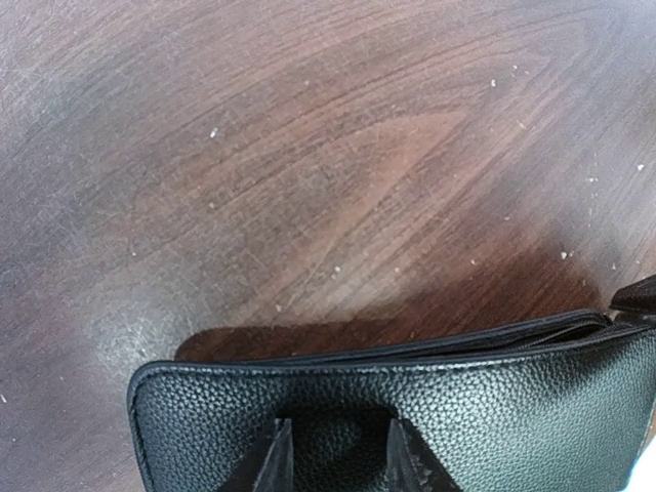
How far is the point at <542, 48> from me, looking through this camera? A rough figure will do. Use a full sentence.
The estimated depth of the point at <542, 48> from the camera is 149mm.
How far back from the lens is the black case at <492, 410>? A rough figure will do. Use a full sentence.
The estimated depth of the black case at <492, 410> from the camera is 104mm.
In this picture, how far from the camera is the point at <178, 107>? A rough figure will do. Use a full sentence.
From where the picture was taken, the point at <178, 107> is about 120mm away.
From where this photo was taken, how far away is the point at <427, 279>? A rough figure will do. Use a full sentence.
Seen from the camera, the point at <427, 279> lies at a depth of 132mm.
